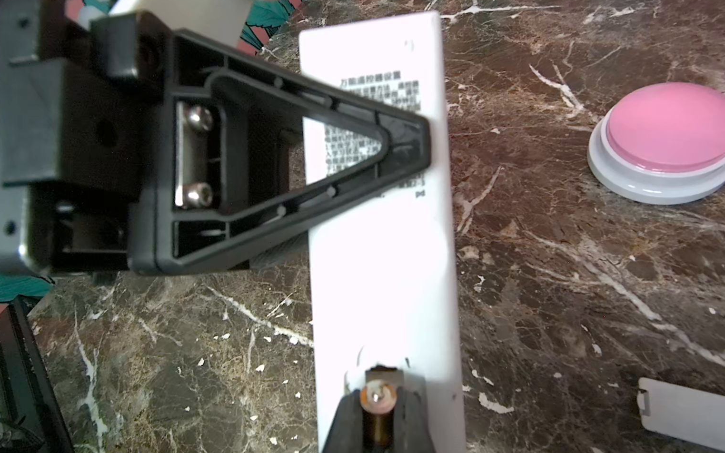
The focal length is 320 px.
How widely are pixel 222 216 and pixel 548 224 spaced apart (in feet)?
0.777

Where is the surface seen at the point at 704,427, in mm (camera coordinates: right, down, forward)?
(177, 97, 157)

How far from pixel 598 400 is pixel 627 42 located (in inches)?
11.79

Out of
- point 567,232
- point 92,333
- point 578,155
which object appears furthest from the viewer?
point 92,333

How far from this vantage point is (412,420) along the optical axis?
3.02 inches

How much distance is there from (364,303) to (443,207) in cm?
3.8

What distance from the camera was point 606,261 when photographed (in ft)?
0.705

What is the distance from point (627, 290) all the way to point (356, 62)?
0.721 feet

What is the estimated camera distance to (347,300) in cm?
10.2

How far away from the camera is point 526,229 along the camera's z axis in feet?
0.810

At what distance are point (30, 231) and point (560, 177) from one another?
30.0 cm

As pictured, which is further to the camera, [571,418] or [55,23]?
[571,418]

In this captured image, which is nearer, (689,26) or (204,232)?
(204,232)

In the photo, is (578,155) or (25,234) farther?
(578,155)

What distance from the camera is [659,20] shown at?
0.949 ft

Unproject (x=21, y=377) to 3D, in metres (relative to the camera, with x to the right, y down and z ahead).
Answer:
(-0.410, 0.170, 0.399)

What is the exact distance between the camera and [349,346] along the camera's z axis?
101 mm

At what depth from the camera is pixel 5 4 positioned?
0.260ft

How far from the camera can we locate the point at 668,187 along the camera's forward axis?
20.7 cm

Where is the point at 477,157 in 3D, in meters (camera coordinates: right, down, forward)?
(0.108, -0.060, 0.296)

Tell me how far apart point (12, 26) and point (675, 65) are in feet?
1.320

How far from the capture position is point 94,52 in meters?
0.088

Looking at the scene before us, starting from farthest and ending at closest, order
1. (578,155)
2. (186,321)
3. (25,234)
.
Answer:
(186,321), (578,155), (25,234)
